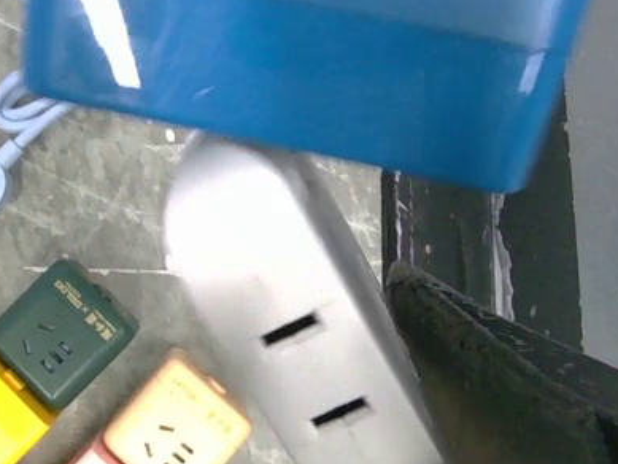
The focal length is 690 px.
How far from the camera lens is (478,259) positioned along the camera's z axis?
452mm

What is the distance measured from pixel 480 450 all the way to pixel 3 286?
347 mm

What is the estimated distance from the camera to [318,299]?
81 millimetres

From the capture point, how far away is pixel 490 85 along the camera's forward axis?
73mm

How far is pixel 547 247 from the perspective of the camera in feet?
1.51

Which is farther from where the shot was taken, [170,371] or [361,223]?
[361,223]

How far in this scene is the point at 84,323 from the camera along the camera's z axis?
1.110 ft

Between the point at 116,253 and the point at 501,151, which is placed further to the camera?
the point at 116,253

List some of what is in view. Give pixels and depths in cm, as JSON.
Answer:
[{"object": "peach block", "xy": [178, 434], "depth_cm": 34.4}, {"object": "grey-white strip", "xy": [299, 332], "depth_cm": 8.2}, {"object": "green block", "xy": [61, 339], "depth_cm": 33.5}]

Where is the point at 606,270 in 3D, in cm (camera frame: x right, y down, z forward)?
(18.6, 2.4, 46.9)

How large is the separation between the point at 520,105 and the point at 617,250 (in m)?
0.43

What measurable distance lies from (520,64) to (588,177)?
0.43m

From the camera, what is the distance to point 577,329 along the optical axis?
1.508 ft

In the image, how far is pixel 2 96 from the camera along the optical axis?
14.82 inches

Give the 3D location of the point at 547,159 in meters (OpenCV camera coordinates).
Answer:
(0.151, -0.048, 0.467)

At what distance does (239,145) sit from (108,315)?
28.7cm

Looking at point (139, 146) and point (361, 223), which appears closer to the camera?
point (139, 146)

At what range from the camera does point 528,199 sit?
1.511ft
